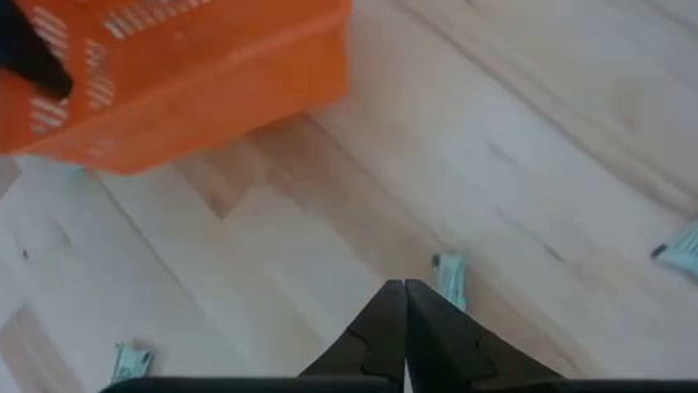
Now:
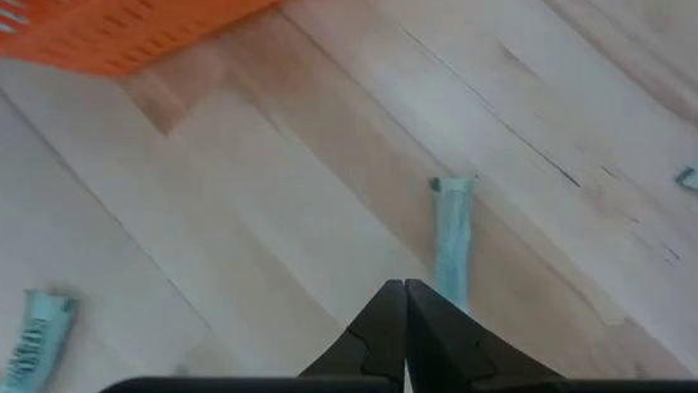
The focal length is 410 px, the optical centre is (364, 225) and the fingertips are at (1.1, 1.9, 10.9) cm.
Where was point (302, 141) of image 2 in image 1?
[328, 224]
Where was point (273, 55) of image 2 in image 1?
[305, 155]
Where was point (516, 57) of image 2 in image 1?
[507, 154]
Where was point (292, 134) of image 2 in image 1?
[321, 219]
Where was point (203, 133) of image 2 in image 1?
[250, 218]
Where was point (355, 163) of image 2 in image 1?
[370, 243]
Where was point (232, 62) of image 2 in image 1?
[272, 161]
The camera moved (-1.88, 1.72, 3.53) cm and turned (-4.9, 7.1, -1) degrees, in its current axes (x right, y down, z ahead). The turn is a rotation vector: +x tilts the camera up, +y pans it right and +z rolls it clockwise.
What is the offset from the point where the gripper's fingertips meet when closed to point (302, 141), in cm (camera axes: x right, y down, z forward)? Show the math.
Match in image 1: (328, 224)
Lens distortion: small
Corrected for the turn = (328, 224) rotated by (4.9, -7.1, 1) degrees = (276, 187)
Disparity in y = 187 - 141 = 46 px
Pixels from centre = 187 - 225 = -38 px
Depth = (focal length · move down - pixels from centre · move ahead) / disparity = (410 · 1.72 - (-38) · 3.53) / 46 = (705.2 - (-134.14)) / 46 = 839.34 / 46 = 18.2 cm
Right of the camera = (x - centre x) · depth / focal length = (302 - 364) · 18.2 / 410 = -2.8 cm
Down from the camera = (y - centre y) · depth / focal length = (141 - 225) · 18.2 / 410 = -3.7 cm
From the fingertips = (right, down, depth) - fingertips = (-2.8, -3.7, 18.2) - (1.1, 1.9, 10.9) = (-3.9, -5.6, 7.3) cm
Would closing now pinch that exact spot? no
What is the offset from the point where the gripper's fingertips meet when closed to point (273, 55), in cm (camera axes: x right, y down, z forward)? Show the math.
Match in image 1: (305, 155)
Lens distortion: small
Corrected for the turn = (305, 155) rotated by (4.9, -7.1, 1) degrees = (252, 114)
Disparity in y = 114 - 55 = 59 px
Pixels from centre = 114 - 225 = -111 px
Depth = (focal length · move down - pixels from centre · move ahead) / disparity = (410 · 1.72 - (-111) · 3.53) / 59 = (705.2 - (-391.83)) / 59 = 1097.03 / 59 = 18.6 cm
Right of the camera = (x - centre x) · depth / focal length = (273 - 364) · 18.6 / 410 = -4.1 cm
Down from the camera = (y - centre y) · depth / focal length = (55 - 225) · 18.6 / 410 = -7.7 cm
From the fingertips = (right, down, depth) - fingertips = (-4.1, -7.7, 18.6) - (1.1, 1.9, 10.9) = (-5.2, -9.6, 7.7) cm
Would closing now pinch that exact spot? no
